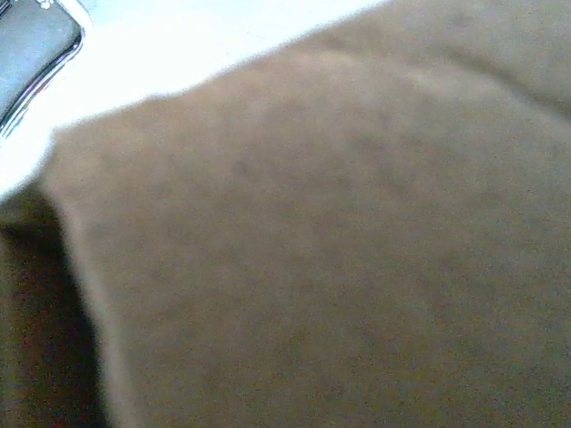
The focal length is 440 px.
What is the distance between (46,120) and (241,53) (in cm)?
12.1

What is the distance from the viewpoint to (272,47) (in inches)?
10.87

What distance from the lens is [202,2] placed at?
0.26m

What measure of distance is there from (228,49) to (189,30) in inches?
1.02

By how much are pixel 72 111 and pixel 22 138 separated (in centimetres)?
3.0

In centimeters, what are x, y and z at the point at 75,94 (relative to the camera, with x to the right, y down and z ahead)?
(-11.8, -6.7, 23.9)

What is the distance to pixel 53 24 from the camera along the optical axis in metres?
0.23

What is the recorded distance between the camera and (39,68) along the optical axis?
0.23 meters

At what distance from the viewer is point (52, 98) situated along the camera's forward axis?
0.23 metres

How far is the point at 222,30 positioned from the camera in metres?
0.26

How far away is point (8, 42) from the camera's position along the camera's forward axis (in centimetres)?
22.1

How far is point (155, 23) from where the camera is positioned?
248 mm

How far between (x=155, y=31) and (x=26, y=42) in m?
0.07

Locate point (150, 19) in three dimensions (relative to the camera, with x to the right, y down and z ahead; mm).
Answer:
(-78, -112, 246)

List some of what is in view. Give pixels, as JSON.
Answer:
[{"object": "paper box", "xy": [364, 277]}]
